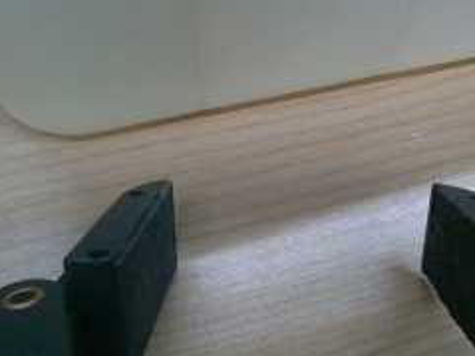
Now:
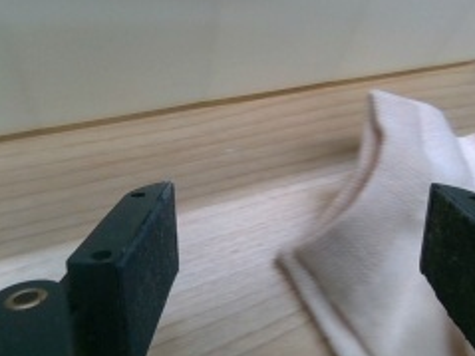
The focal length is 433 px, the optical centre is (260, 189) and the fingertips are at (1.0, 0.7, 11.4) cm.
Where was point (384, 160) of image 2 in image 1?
out of view
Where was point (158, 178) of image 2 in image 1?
[335, 167]
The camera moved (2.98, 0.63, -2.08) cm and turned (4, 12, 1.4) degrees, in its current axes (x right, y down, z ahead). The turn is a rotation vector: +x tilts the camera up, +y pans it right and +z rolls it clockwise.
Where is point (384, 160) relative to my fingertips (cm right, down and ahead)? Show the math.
Match in image 1: out of view, so can't triangulate
Estimated depth ≈ 12.9 cm
Right of the camera = (x - centre x) * depth / focal length = (384 - 260) * 12.9 / 433 = 3.7 cm
Down from the camera = (y - centre y) * depth / focal length = (160 - 189) * 12.9 / 433 = -0.9 cm
From the fingertips = (right, down, depth) - fingertips = (3.7, -0.9, 12.9) - (1.0, 0.7, 11.4) = (2.7, -1.6, 1.5) cm
If I closed now, would that point be between the fingertips? no
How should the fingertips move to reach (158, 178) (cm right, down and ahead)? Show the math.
Match in image 1: (335, 167)
Lens distortion: small
Without the rotation = (335, 167) rotated by (-4, -12, -1.4) degrees = (243, 197)
Shift in x = 243 - 158 = 85 px
Pixels from centre = 243 - 260 = -17 px
Depth = (focal length * move right - pixels from centre * move ahead) / shift = (433 * 2.98 - (-17) * (-2.08)) / 85 = (1290.34 - 35.36) / 85 = 1254.98 / 85 = 14.8 cm
Right of the camera = (x - centre x) * depth / focal length = (158 - 260) * 14.8 / 433 = -3.5 cm
Down from the camera = (y - centre y) * depth / focal length = (178 - 189) * 14.8 / 433 = -0.4 cm
From the fingertips = (right, down, depth) - fingertips = (-3.5, -0.4, 14.8) - (1.0, 0.7, 11.4) = (-4.5, -1.1, 3.4) cm
If I closed now, would that point be between the fingertips? no
